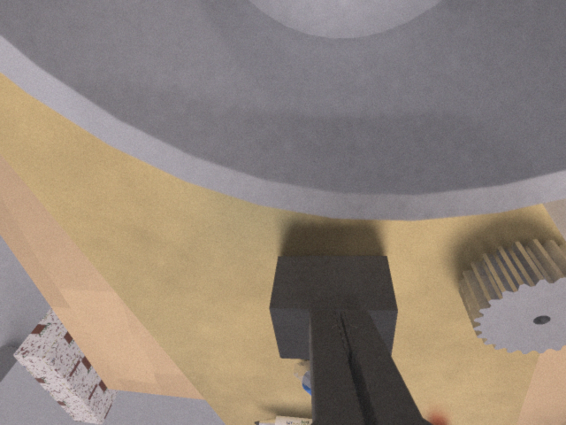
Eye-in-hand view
Estimate the camera's range to the surface at (176, 374).

About 237 mm

Would you say the block located at (329, 291) sits under 70 mm away from the camera?

Nope

Please report how much more distance separates the camera from the gear located at (518, 297) than from the surface at (394, 129).

About 82 mm

